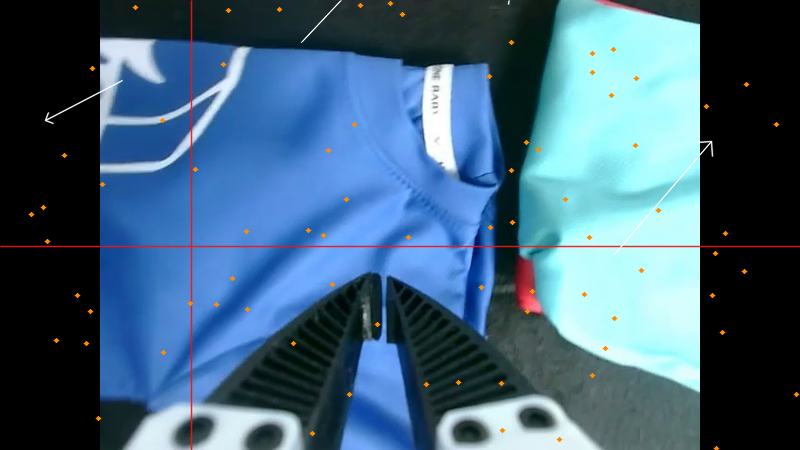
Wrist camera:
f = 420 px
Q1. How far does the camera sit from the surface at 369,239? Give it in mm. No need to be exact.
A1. Looks like 203 mm.

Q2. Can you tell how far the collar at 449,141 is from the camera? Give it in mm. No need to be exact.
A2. I'd estimate 199 mm.

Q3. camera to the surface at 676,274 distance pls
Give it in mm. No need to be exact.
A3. It's about 154 mm away.

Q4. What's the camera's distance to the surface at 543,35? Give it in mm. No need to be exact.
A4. The camera is 209 mm from the surface at 543,35.

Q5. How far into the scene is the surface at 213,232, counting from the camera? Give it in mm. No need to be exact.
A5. It's 199 mm away.

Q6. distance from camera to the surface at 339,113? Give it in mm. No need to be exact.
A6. Around 202 mm.

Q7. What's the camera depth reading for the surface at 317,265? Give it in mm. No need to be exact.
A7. 200 mm, roughly.

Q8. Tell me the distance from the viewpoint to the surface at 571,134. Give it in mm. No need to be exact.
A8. Estimated at 173 mm.

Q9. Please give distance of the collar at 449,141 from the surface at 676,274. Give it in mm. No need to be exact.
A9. About 105 mm apart.

